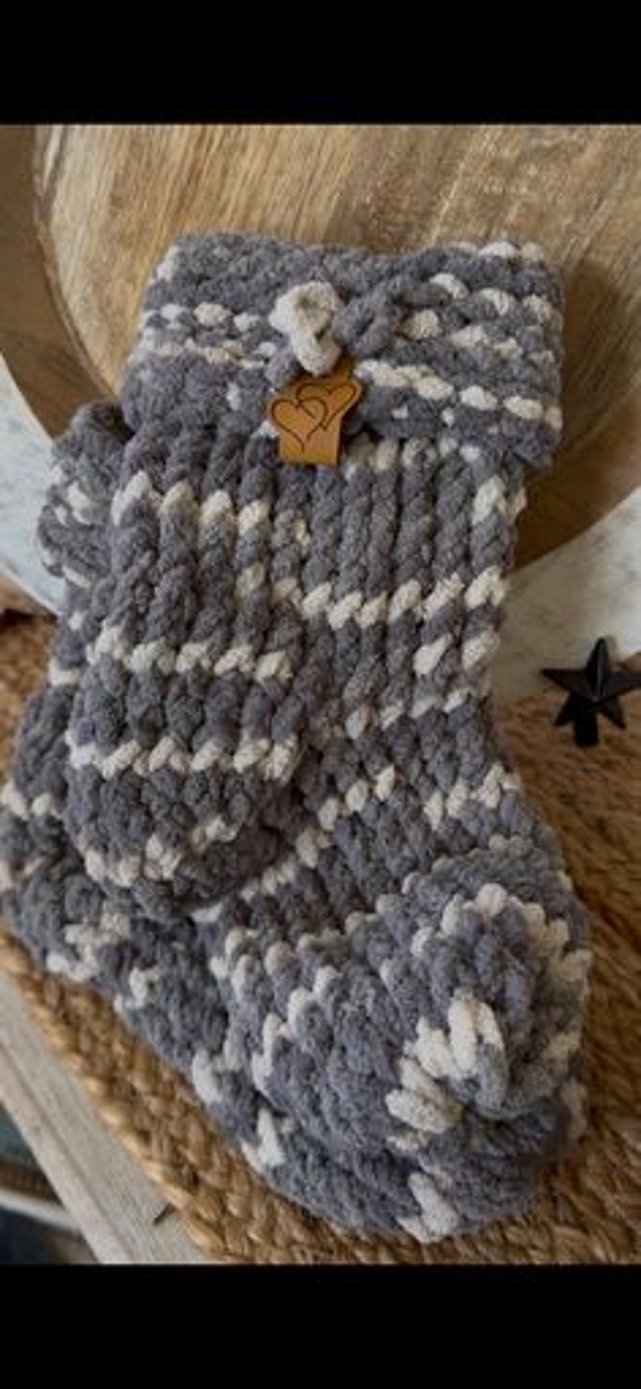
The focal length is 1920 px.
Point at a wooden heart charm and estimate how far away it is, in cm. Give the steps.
Pixel: (313, 414)
Opposite edges: (286, 460), (349, 360)
Span in pixels = √((349 − 286)² + (460 − 360)²) = 118 px
True span ≈ 4.4 cm
Depth = focal length × true span / span in pixels = 1920 × 4.4 / 118 = 71.6 cm
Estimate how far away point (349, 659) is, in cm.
72.8
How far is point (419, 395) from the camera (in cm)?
70.8
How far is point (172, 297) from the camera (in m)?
0.740
